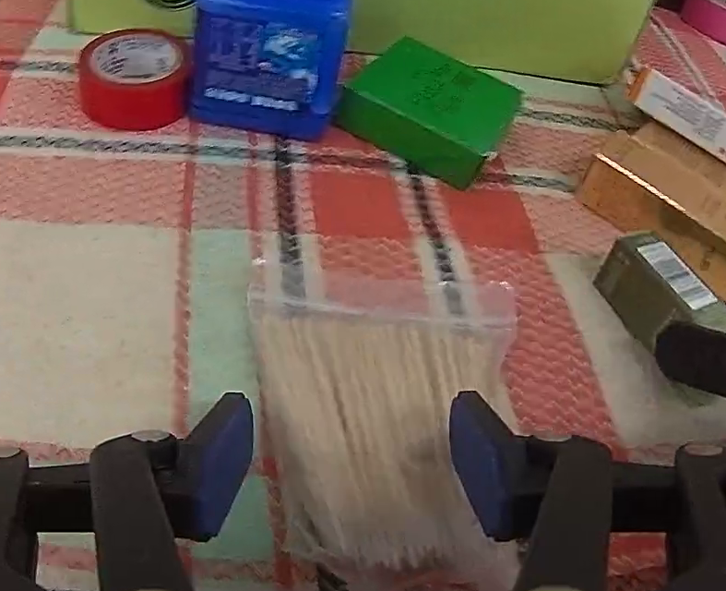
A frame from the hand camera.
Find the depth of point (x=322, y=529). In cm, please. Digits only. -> 15.5
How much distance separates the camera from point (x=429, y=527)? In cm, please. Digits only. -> 15.7
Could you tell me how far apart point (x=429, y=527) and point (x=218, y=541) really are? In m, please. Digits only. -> 0.050
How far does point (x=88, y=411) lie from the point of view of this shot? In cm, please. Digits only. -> 16.7
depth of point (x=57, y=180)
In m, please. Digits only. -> 0.218
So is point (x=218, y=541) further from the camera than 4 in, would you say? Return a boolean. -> True
